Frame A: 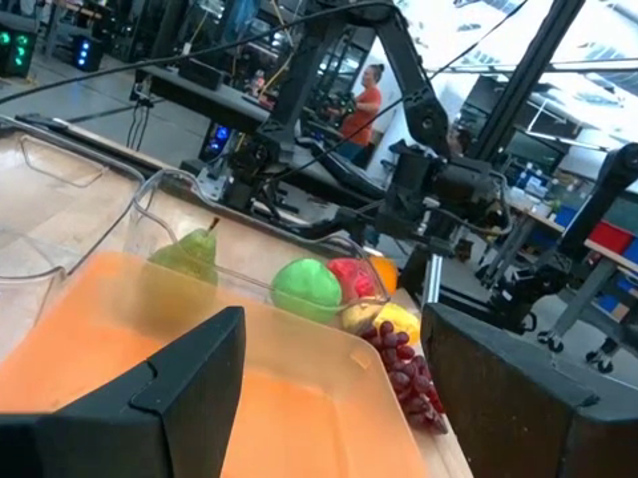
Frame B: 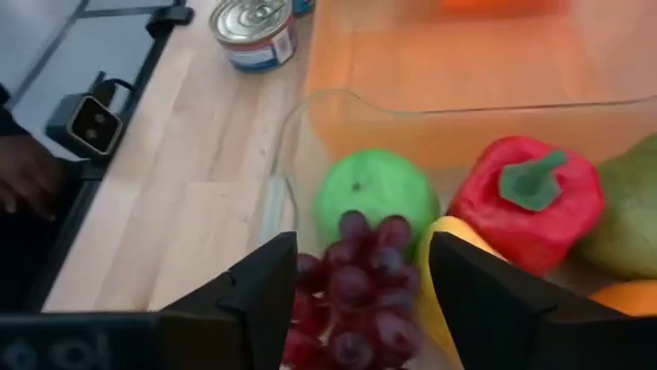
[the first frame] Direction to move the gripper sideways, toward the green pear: left.
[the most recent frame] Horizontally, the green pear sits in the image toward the right.
